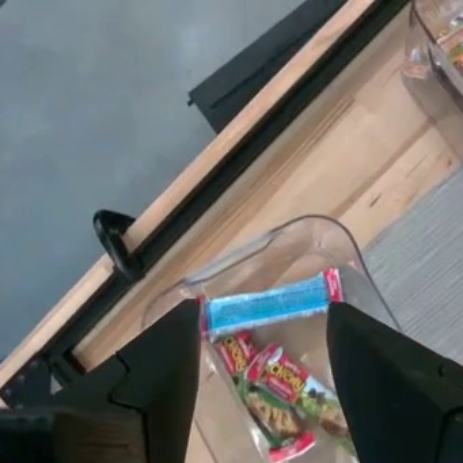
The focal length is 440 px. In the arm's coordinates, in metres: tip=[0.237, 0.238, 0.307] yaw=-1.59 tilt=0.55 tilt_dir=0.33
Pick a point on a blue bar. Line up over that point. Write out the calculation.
Blue bar: pixel (266, 304)
Spot straight below the gripper: (312, 324)
Error right in the image: about -0.038 m
Error up in the image: about 0.017 m
Image right, in the arm's axes = (cos(yaw), sin(yaw)) = (cos(-1.59), sin(-1.59)) = (-0.019, -1.000)
Image up, in the arm's axes = (-sin(yaw), cos(yaw)) = (1.000, -0.019)
Move = error right * image right + error up * image up = -0.038 * (-0.019, -1.000) + 0.017 * (1.000, -0.019) = (0.018, 0.038) m
Target = tip + move = (0.237, 0.238) + (0.018, 0.038) = (0.255, 0.276) m
Length of the move = sqrt(0.018^2 + 0.038^2) = 0.042 m
Lined up to begin with (within 0.02 m)? 0.042 >= 0.02, so no
